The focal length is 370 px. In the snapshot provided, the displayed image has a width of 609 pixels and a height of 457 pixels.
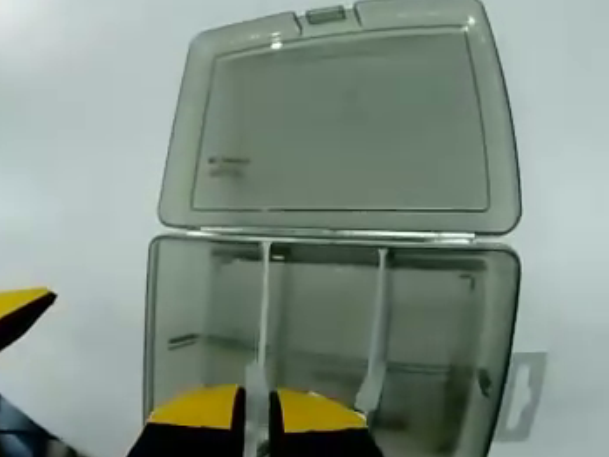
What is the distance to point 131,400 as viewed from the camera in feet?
0.71

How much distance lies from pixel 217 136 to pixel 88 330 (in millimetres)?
179

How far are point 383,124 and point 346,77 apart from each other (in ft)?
0.10

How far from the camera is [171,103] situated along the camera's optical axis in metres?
0.23

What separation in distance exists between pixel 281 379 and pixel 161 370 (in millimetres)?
63

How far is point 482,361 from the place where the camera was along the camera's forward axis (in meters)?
0.15

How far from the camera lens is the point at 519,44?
0.524 ft

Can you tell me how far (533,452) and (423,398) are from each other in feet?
0.24

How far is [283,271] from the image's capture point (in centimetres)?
18.9

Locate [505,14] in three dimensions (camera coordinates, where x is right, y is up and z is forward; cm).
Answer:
(11.9, 11.9, 16.2)

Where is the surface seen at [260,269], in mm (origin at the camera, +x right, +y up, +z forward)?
(-23, -22, 194)

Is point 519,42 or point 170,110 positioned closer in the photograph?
point 519,42

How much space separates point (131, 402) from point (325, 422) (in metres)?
0.19

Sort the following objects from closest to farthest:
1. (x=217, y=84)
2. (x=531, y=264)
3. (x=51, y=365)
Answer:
(x=531, y=264)
(x=217, y=84)
(x=51, y=365)

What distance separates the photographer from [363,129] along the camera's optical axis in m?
0.16

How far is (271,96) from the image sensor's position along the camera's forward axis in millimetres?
178

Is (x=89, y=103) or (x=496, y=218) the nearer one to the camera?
(x=496, y=218)

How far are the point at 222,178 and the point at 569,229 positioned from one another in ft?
0.57

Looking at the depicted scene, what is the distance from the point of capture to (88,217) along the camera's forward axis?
245 millimetres

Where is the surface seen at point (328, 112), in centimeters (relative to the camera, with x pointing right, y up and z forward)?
(1.2, 5.4, 16.7)

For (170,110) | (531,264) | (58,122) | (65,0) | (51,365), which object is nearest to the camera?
(531,264)

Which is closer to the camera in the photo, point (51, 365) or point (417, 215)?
point (417, 215)

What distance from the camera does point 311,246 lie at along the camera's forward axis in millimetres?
182
